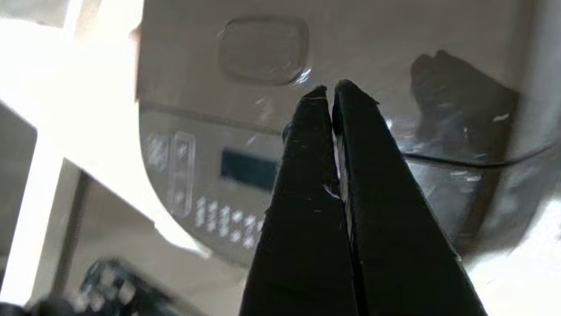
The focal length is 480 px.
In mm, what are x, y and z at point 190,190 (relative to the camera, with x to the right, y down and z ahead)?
(-53, 18, 285)

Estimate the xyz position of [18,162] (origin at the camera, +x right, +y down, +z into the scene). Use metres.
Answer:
(-0.657, 0.010, 1.228)

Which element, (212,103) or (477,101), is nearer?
(477,101)

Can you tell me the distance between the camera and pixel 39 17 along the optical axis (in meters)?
0.726

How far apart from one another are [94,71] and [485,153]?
66.9 cm

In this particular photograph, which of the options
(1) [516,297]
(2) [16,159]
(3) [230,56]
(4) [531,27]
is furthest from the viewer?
(2) [16,159]

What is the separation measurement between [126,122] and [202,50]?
1.415 ft

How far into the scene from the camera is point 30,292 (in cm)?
85.8

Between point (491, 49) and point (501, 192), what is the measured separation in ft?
0.172

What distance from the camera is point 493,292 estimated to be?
33.5 centimetres

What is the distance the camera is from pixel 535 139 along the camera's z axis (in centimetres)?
17.6

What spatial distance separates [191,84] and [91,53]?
0.513m

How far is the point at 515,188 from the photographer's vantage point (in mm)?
179

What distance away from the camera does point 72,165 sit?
2.697 ft

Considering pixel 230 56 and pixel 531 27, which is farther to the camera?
pixel 230 56

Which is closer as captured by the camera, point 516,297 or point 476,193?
point 476,193

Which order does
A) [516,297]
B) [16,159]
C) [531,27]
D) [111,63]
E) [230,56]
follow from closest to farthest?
[531,27] < [230,56] < [516,297] < [111,63] < [16,159]

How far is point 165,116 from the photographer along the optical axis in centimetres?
29.6

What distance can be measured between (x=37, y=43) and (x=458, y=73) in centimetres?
90.8

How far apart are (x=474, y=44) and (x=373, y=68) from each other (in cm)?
4.2

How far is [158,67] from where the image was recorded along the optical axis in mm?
296

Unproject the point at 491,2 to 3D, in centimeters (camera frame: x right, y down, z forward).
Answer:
(7.8, -5.7, 16.9)

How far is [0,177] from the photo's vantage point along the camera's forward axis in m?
1.208
